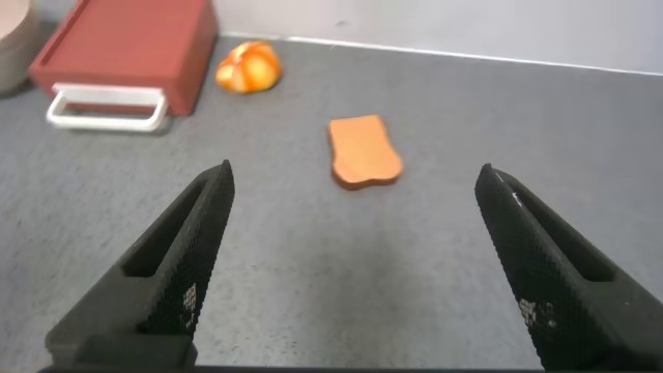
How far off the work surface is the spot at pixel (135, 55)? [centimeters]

Its height is 7.8 cm.

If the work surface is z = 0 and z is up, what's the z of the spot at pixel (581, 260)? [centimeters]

Its height is 31.7 cm.

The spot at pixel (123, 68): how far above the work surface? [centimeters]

It's 7.8 cm up.

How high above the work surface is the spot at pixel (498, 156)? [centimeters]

It's 0.0 cm up.

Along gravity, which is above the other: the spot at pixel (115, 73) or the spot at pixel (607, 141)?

The spot at pixel (115, 73) is higher.

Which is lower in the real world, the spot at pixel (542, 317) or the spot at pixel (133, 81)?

It's the spot at pixel (133, 81).

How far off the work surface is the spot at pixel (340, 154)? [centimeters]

It's 2.1 cm up.

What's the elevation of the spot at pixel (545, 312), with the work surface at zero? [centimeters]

It's 30.7 cm up.

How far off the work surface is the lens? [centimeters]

The camera is at 39.5 cm.

